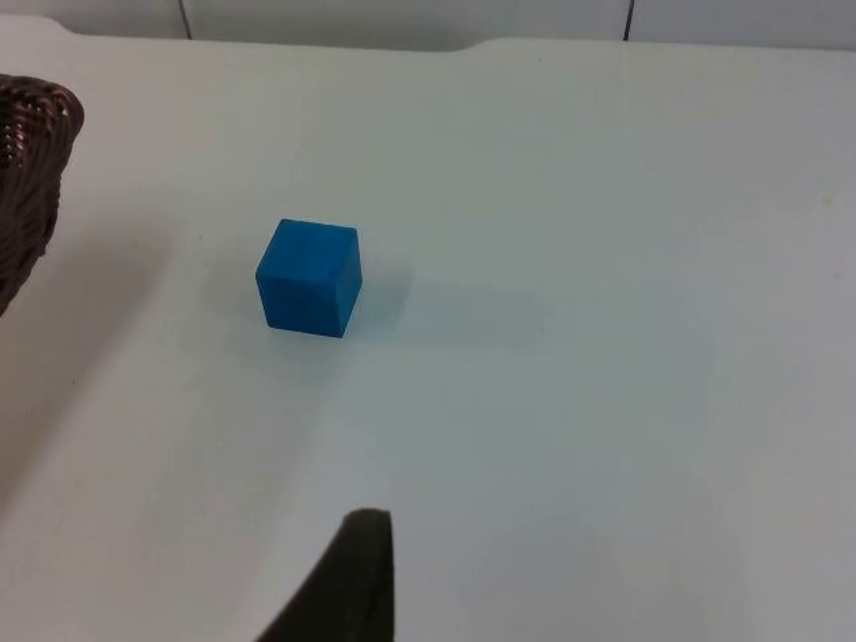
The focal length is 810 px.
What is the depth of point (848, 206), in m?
0.578
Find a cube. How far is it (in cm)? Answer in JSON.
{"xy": [309, 280], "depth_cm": 47.4}
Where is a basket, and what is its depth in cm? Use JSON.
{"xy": [30, 161], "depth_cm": 37.9}
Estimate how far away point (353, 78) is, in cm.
69.6
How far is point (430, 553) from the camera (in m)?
0.412
